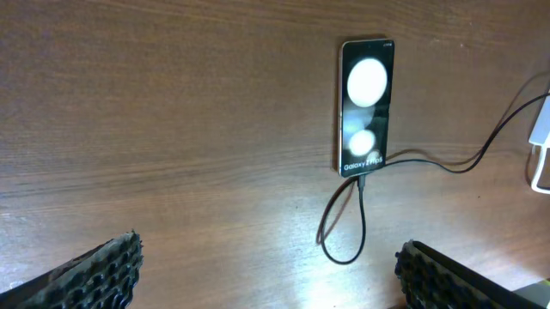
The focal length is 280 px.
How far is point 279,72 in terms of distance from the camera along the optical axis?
29.5cm

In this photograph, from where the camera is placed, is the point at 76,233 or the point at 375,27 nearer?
the point at 76,233

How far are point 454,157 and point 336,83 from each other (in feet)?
0.85

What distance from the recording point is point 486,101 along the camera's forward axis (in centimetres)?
42.3

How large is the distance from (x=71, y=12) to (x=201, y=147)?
153 millimetres

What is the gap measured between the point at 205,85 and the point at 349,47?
0.16 meters

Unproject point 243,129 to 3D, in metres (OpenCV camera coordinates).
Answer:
(-0.034, -0.028, 0.302)

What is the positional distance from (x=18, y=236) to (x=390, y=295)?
1.801 ft

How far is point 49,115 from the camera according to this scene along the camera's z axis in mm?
236

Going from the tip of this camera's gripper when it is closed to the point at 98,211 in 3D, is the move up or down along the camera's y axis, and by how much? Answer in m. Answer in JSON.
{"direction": "down", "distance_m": 0.023}

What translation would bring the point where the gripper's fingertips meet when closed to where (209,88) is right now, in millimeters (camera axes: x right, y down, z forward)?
(-64, -99, 180)

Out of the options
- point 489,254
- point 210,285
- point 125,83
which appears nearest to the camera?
point 125,83

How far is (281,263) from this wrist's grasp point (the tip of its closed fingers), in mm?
314

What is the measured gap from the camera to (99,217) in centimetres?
28.0

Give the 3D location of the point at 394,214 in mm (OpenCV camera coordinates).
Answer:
(186, 93, 436)

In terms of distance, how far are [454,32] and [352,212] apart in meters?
0.27

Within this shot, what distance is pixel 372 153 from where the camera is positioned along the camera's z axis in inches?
14.36

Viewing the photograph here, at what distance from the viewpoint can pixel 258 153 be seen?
31.8 centimetres

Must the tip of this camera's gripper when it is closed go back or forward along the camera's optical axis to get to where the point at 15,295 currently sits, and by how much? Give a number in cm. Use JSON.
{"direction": "back", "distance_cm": 3.7}

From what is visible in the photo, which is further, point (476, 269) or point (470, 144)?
point (476, 269)

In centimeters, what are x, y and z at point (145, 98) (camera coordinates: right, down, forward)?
(-12.1, -5.3, 25.8)

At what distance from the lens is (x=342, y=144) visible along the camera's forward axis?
344mm

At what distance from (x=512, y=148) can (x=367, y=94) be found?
1.160 ft

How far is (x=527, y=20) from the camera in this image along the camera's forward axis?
15.55 inches

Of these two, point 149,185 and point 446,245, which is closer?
point 149,185

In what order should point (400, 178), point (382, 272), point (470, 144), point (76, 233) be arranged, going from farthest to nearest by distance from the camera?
point (382, 272) → point (470, 144) → point (400, 178) → point (76, 233)

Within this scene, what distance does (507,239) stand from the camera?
1.963ft
